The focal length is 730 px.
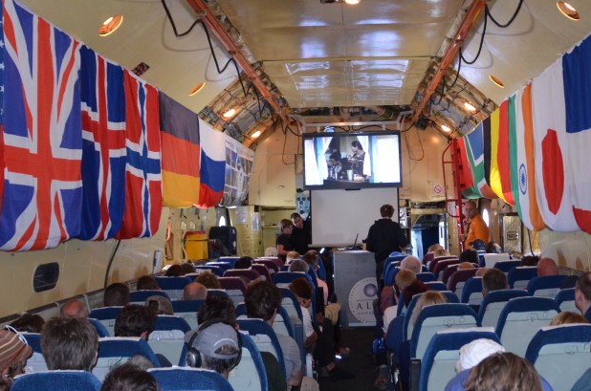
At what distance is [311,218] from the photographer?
1818 cm

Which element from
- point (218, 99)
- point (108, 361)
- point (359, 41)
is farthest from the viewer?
point (218, 99)

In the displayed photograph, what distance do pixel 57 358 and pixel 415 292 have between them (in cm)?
405

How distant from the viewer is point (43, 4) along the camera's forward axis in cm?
700

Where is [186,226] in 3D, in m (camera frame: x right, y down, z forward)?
(-2.29, 0.64, 15.79)

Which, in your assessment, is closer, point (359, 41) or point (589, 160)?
point (589, 160)

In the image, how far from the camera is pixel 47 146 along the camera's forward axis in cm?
705

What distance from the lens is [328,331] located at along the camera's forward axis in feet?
31.5

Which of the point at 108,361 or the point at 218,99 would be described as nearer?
the point at 108,361

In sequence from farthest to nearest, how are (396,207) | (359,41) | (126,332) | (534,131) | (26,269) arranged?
(396,207)
(359,41)
(534,131)
(26,269)
(126,332)

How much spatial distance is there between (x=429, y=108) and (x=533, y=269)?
401 inches

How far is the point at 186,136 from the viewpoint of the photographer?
12130 millimetres

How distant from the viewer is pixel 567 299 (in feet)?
22.3

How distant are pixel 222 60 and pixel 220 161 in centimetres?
284

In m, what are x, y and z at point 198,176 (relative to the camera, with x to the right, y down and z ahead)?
(-1.69, -0.34, 12.92)

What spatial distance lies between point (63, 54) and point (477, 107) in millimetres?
10219

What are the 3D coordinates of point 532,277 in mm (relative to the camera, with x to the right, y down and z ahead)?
(3114, 1085, 9404)

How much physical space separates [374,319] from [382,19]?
534 cm

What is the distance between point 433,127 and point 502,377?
18.7 metres

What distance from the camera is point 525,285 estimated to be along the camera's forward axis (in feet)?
30.5

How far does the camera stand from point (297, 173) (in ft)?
70.8

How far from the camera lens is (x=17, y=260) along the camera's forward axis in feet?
24.8

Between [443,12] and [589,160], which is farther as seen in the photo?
[443,12]
